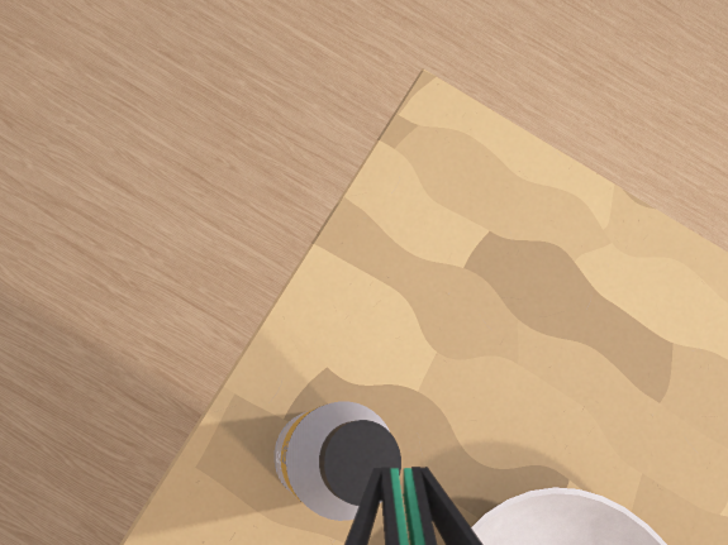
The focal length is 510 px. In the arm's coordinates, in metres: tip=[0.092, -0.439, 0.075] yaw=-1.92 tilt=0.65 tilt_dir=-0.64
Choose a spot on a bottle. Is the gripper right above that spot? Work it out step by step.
Bottle: at (333, 457)
Where the gripper would land if it went straight down: (325, 463)
Gap right in the picture ≈ 0.002 m
Gap up in the picture ≈ 0.002 m
Picture right, in the arm's axes = (cos(yaw), sin(yaw)) = (cos(-1.92), sin(-1.92)) = (-0.342, -0.940)
Picture up, in the arm's axes = (-sin(yaw), cos(yaw)) = (0.940, -0.342)
Move = gap right × picture right + gap up × picture up = 0.002 × (-0.342, -0.940) + 0.002 × (0.940, -0.342) = (0.001, -0.003) m
Goal = tip + move = (0.092, -0.439) + (0.001, -0.003) = (0.093, -0.442) m
Distance to move = √(0.001² + (-0.003)²) = 0.003 m
Lined up (within 0.02 m)? 0.003 < 0.02, so yes
